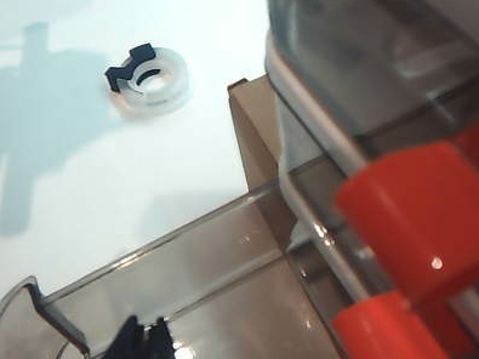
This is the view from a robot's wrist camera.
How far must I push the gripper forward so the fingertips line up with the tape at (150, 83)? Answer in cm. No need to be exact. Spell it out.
twenty-nine centimetres
